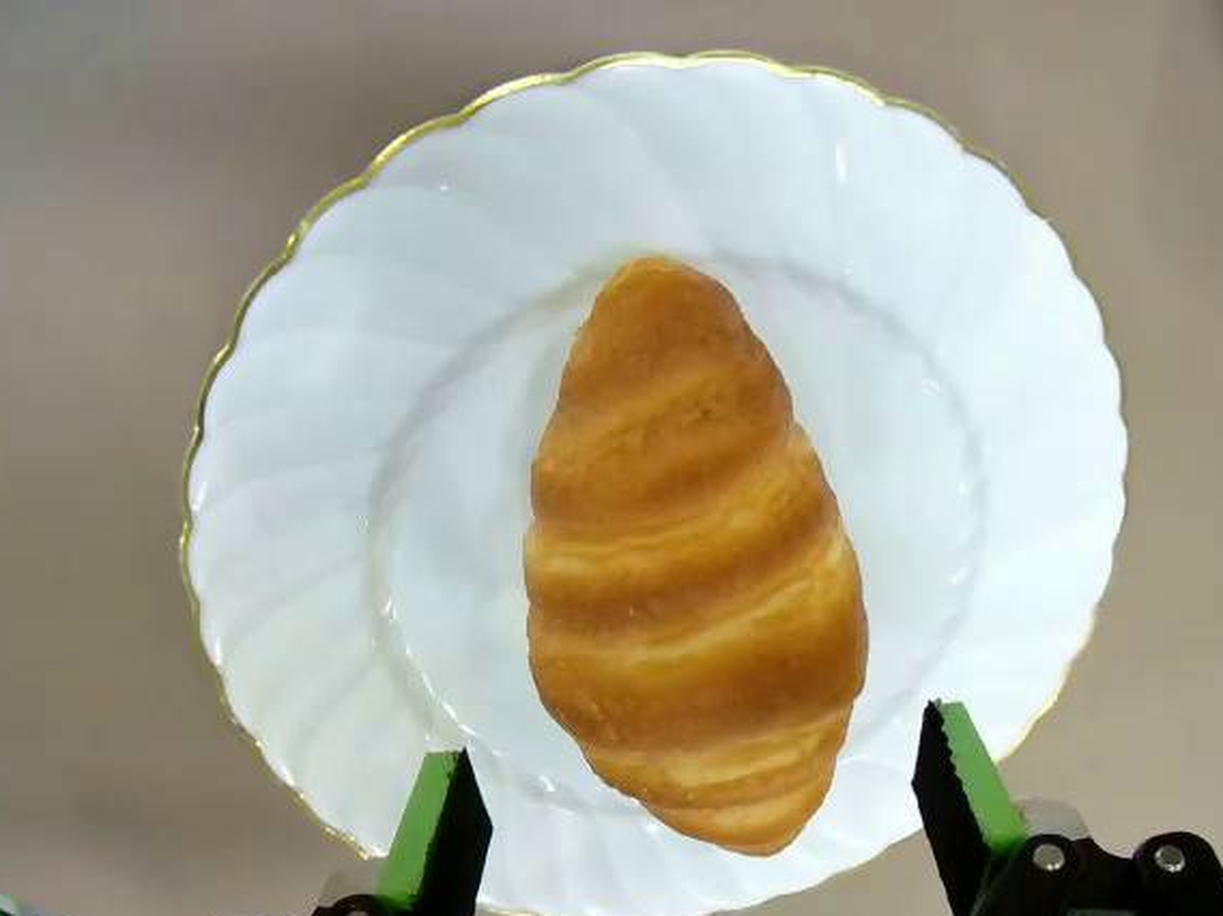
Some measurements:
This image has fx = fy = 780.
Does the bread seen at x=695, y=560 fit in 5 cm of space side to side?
no
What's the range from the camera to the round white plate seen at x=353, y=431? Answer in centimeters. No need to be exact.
15 cm
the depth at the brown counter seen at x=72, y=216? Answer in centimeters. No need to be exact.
12 cm
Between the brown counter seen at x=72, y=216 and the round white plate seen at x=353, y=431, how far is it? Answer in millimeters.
81 mm
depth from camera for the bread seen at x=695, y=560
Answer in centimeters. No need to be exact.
13 cm
